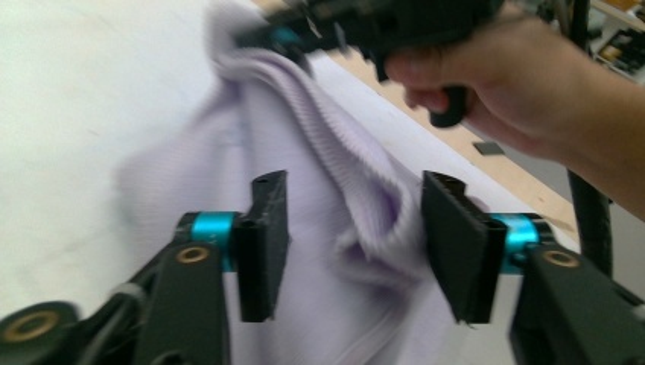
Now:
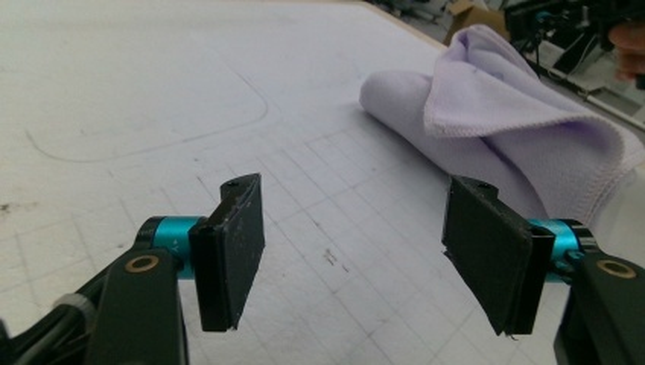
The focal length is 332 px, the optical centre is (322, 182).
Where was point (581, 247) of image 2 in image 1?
on the gripper
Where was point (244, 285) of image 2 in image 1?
on the gripper
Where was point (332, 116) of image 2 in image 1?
[105, 199]
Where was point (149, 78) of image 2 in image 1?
out of view
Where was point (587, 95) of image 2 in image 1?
hidden
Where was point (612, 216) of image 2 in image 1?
hidden
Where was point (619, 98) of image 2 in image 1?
hidden
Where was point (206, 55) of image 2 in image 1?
out of view
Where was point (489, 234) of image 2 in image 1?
on the gripper
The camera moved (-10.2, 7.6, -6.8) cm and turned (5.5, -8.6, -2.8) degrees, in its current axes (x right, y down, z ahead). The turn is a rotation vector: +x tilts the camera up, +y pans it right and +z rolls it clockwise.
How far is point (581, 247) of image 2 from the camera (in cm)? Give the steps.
In image 1: it moves with the camera, so can't triangulate
Depth ≈ 7.4 cm
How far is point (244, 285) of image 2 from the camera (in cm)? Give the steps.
In image 1: it moves with the camera, so can't triangulate
Depth ≈ 8.1 cm
